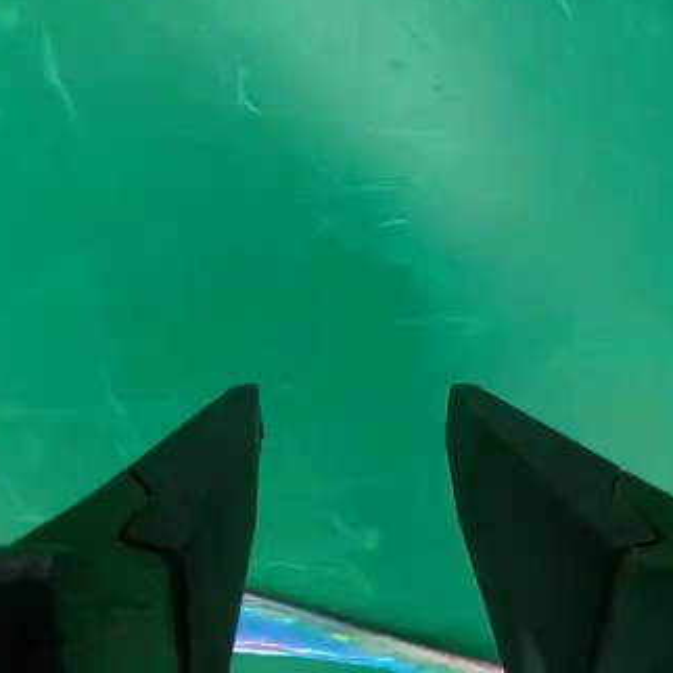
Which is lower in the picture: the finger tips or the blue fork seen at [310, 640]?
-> The blue fork seen at [310, 640].
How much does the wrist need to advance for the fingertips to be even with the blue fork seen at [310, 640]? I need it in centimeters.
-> 3.2cm.
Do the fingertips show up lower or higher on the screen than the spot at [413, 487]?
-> Higher.
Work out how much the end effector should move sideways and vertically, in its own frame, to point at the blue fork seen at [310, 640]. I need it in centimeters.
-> Left 0.4cm, then down 8.3cm.
